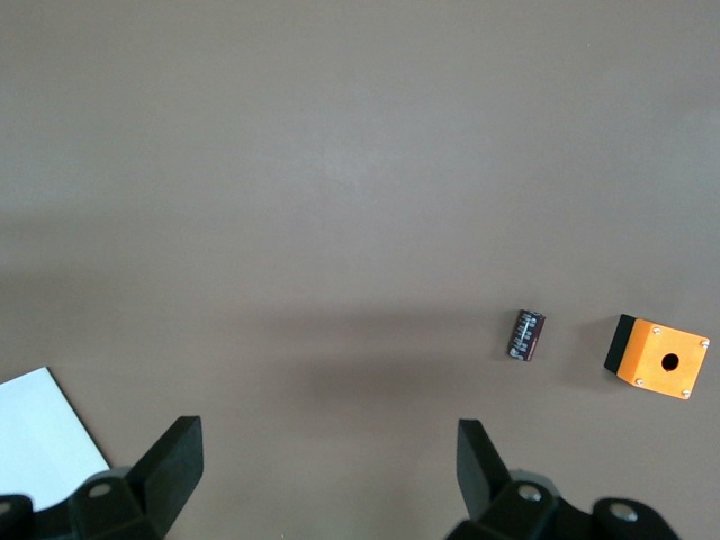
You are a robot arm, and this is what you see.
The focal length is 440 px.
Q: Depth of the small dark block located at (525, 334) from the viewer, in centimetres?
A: about 55.4 centimetres
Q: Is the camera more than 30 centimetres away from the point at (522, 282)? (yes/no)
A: yes
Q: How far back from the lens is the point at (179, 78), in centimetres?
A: about 54.2 centimetres
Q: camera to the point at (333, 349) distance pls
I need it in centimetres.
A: about 57.9 centimetres
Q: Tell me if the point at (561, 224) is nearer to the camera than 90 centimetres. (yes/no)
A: yes
